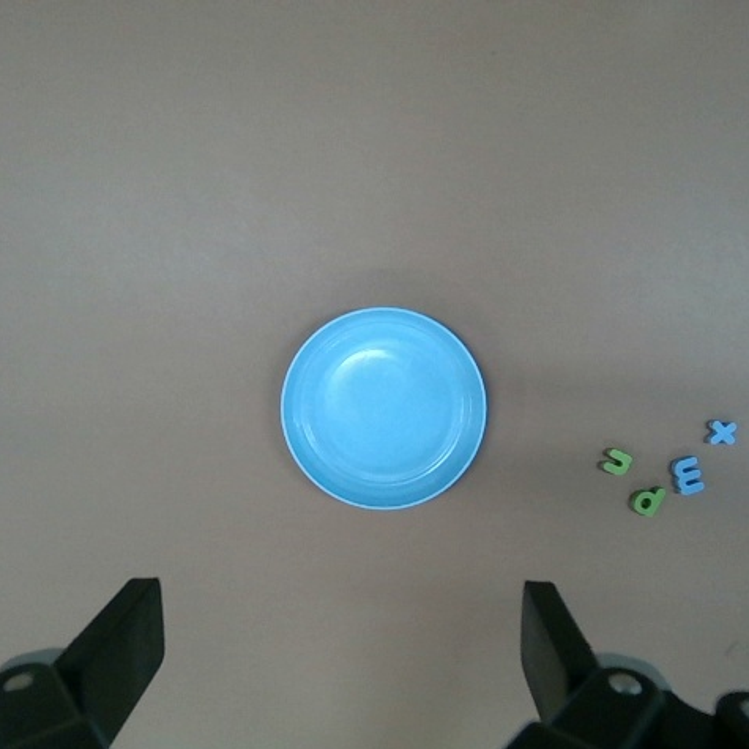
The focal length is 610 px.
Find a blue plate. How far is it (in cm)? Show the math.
Location: (383, 409)
Endpoints: (279, 409), (486, 409)
Apparent span = 486 − 279 = 207 px
Physical span ≈ 20.0 cm
Distance = focal length × physical span ÷ apparent span = 610 × 20.0 ÷ 207 = 58.9 cm
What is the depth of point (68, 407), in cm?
62.5
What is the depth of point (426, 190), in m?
0.591
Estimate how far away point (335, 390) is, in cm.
61.1
